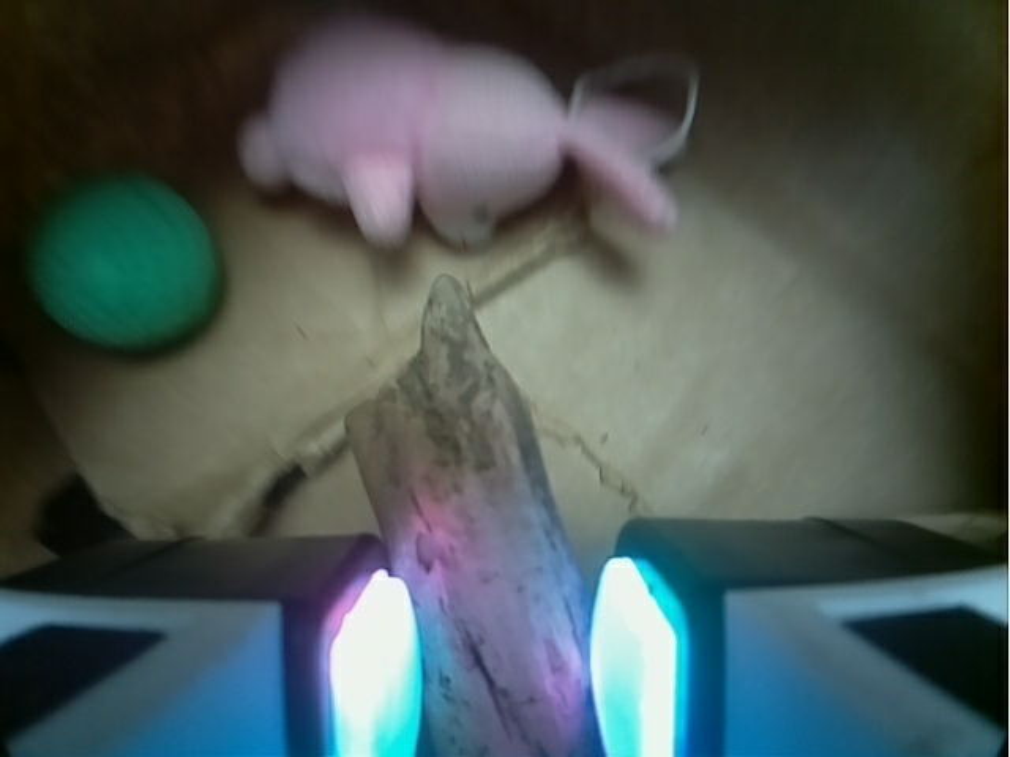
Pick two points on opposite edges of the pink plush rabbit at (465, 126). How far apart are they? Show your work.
Actual size: about 4.4 cm
Endpoints: (449, 241), (478, 46)
Size in the image = sqrt((478 - 449)^2 + (241 - 46)^2) = 197 px
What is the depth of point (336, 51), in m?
0.101
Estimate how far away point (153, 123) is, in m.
0.134
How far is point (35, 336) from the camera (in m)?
0.136
